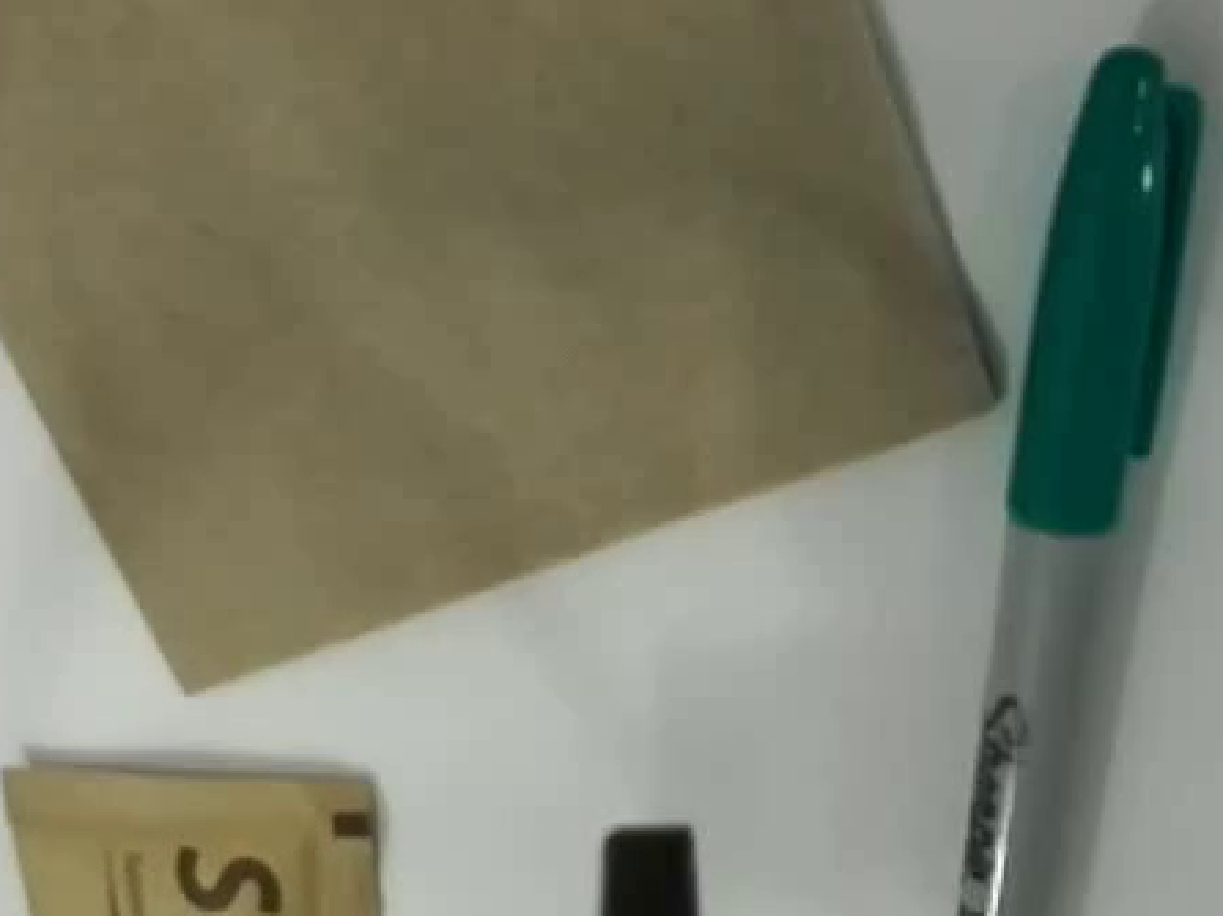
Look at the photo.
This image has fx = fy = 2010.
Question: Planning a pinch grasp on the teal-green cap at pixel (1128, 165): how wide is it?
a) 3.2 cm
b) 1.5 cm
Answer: b

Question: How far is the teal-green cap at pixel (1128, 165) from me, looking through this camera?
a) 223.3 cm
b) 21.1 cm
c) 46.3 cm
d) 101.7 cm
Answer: b

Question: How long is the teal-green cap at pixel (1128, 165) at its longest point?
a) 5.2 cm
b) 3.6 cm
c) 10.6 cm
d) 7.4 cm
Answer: a

